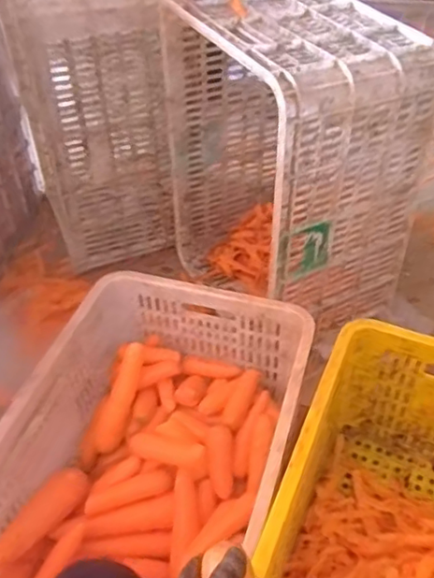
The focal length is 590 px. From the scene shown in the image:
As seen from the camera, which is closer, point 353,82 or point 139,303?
point 353,82

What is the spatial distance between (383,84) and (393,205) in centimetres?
26.2

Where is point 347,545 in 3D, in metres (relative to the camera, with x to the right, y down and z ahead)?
(0.199, 0.391, 0.885)

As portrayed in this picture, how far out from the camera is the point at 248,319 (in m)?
0.960

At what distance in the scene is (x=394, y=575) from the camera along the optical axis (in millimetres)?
781

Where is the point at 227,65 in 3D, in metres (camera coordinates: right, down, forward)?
(0.023, -0.442, 1.173)

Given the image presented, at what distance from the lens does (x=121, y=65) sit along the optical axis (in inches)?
44.49

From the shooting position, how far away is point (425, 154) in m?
0.990

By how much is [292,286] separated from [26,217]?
82.0 cm

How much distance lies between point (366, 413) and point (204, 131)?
2.199ft

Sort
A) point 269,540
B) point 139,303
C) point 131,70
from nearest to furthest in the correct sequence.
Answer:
point 269,540 < point 139,303 < point 131,70

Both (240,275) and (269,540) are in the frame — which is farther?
(240,275)

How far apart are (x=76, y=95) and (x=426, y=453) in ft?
3.017

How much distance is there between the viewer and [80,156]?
121.5 centimetres

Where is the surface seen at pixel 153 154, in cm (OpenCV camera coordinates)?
(-13.4, -29.0, 129.3)

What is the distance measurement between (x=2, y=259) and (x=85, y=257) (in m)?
0.211

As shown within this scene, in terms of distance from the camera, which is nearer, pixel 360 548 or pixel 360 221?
pixel 360 548

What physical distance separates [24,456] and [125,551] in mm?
203

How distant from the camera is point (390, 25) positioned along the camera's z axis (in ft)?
3.171

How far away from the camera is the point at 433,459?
1013mm

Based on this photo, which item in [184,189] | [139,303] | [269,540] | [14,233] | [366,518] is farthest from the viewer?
[14,233]

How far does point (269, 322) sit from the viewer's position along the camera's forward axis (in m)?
0.945

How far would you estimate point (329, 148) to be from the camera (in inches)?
34.52
